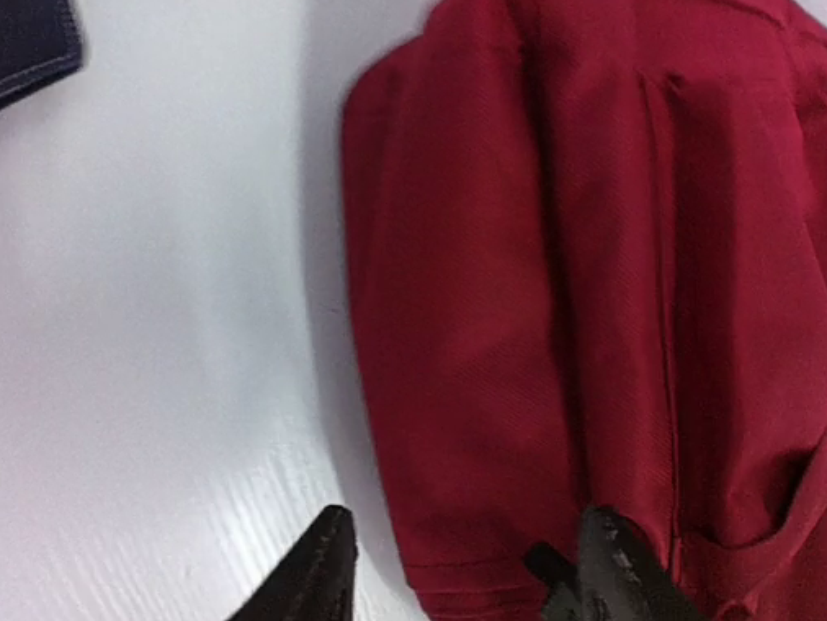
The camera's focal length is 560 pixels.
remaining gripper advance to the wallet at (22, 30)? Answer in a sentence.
I'd say 7.6 centimeters.
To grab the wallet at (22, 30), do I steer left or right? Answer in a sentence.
It's left for the wallet at (22, 30).
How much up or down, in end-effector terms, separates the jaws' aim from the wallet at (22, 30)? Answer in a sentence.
Shift 9.4 centimeters up to line up.
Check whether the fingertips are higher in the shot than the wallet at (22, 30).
No.
